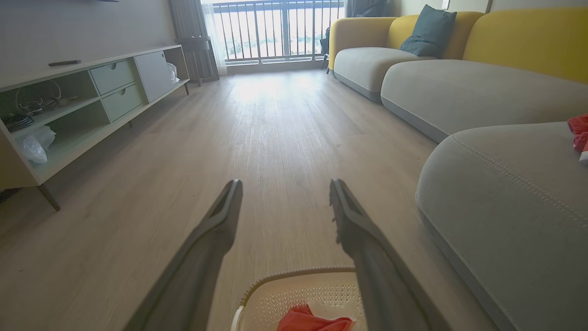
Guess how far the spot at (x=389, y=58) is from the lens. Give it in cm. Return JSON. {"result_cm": 169}
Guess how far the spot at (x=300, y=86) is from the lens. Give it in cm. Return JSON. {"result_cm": 254}
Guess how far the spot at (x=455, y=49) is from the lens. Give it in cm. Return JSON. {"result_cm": 156}
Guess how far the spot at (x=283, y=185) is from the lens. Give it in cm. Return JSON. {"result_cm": 98}
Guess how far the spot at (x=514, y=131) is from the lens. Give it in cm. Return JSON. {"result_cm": 50}
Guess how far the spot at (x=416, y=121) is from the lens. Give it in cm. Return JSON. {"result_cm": 131}
